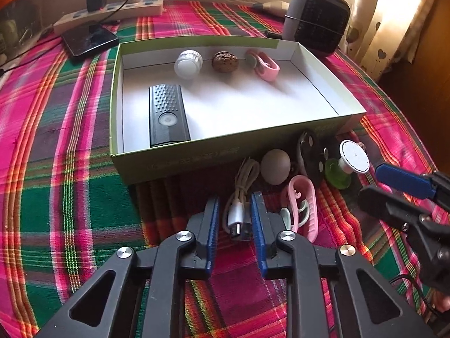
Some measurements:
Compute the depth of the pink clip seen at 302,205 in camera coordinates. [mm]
It's about 124 mm away.
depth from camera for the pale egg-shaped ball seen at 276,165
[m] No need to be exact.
I'd estimate 0.13 m.
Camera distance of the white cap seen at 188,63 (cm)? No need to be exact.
Roughly 18 cm.
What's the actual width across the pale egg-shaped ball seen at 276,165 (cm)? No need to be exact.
About 2 cm across.
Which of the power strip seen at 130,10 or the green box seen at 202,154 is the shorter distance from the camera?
I'd say the green box.
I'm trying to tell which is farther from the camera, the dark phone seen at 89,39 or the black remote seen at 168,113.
The dark phone is farther.
